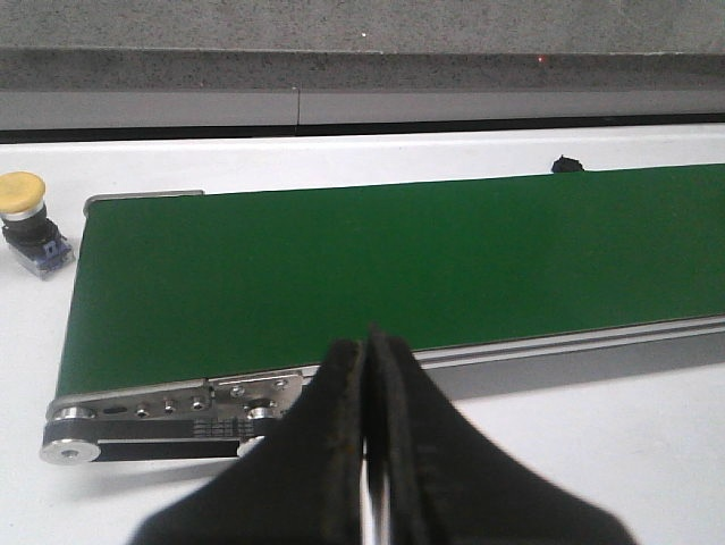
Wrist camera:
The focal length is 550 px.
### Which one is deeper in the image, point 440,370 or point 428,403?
Point 440,370

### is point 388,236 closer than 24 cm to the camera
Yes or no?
No

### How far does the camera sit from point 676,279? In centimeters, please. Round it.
Around 39 cm

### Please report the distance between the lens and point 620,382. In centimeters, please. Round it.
Around 41 cm

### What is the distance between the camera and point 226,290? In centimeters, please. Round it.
Around 35 cm

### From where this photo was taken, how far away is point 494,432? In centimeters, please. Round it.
Around 38 cm

